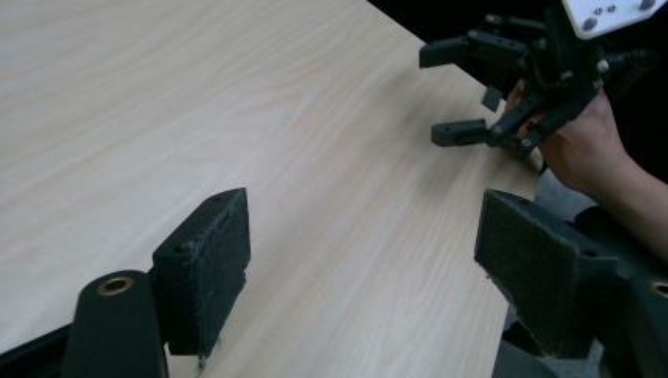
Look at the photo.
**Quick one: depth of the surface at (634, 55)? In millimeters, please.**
That's 230 mm.

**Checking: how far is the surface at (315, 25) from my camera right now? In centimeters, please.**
Depth: 37.9 cm.

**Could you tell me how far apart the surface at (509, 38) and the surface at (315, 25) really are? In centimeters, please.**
Approximately 19.9 cm.

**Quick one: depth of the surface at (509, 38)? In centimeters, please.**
29.1 cm.

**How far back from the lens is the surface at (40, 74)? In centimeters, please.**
About 22.8 cm.

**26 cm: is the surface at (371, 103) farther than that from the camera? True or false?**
True

